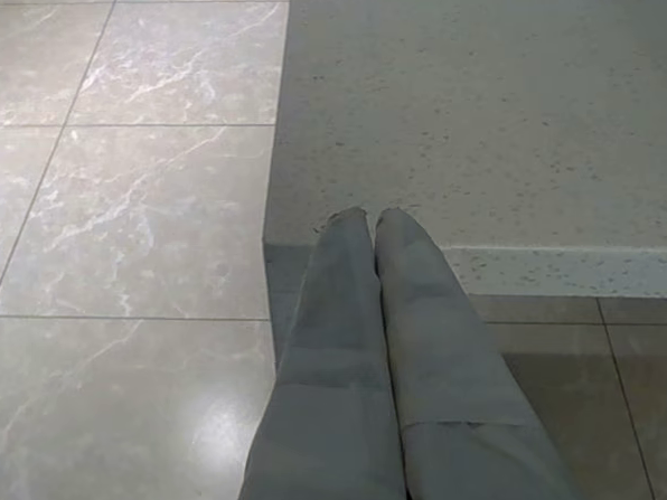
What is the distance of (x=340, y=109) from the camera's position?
17.70 inches

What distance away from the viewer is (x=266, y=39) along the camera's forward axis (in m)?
2.051

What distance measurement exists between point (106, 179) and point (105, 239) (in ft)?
0.637

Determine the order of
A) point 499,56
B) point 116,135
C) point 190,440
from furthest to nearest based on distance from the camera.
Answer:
1. point 116,135
2. point 190,440
3. point 499,56

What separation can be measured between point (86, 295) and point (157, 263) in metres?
0.154

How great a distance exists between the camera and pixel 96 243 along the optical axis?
4.990ft

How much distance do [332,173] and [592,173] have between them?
145mm

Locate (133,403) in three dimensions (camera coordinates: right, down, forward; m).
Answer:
(-0.353, 0.270, 1.253)

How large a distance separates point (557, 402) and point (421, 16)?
916 mm

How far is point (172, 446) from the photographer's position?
120.0 centimetres

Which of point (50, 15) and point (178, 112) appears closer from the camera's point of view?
point (178, 112)

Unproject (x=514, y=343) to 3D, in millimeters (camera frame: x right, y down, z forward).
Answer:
(329, 174, 1340)

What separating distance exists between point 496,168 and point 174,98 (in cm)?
157.8

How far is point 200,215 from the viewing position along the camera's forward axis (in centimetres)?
157.1

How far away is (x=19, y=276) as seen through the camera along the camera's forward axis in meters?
1.456

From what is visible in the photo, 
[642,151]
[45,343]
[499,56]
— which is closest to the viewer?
[642,151]

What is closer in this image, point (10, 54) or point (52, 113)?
point (52, 113)

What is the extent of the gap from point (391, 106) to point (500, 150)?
7.4cm

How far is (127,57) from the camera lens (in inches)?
78.78

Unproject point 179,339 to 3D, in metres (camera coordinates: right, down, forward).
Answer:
(-0.291, 0.169, 1.348)

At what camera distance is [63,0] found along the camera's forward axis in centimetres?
221.1

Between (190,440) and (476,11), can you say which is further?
(190,440)

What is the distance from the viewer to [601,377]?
1.293 meters
